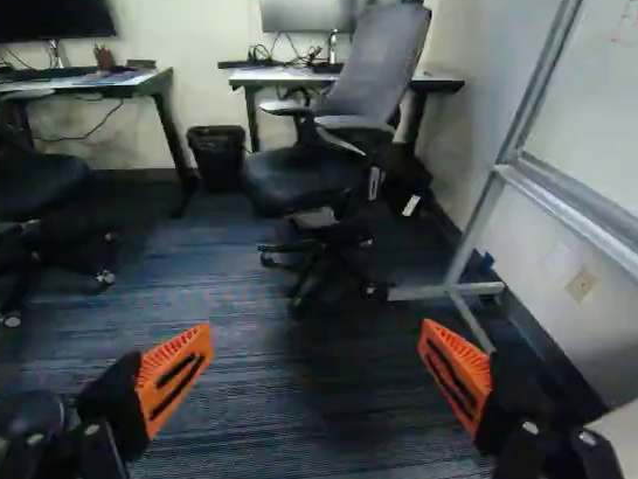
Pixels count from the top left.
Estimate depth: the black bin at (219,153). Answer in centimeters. ~190.5 centimeters
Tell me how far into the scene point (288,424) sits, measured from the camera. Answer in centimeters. ~83.5 centimeters
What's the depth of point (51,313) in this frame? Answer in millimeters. ~1145 millimeters
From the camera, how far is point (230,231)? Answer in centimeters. ~167.4 centimeters
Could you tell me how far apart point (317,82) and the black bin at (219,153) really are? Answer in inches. ~31.7 inches
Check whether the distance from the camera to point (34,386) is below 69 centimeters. No
